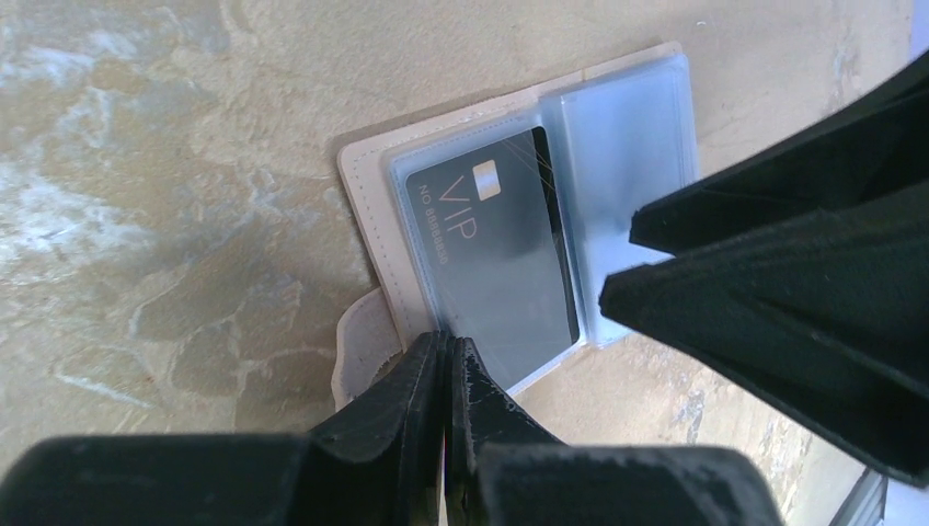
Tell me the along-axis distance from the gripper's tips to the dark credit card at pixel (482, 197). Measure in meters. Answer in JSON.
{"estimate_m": 0.037}
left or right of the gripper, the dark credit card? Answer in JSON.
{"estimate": "right"}
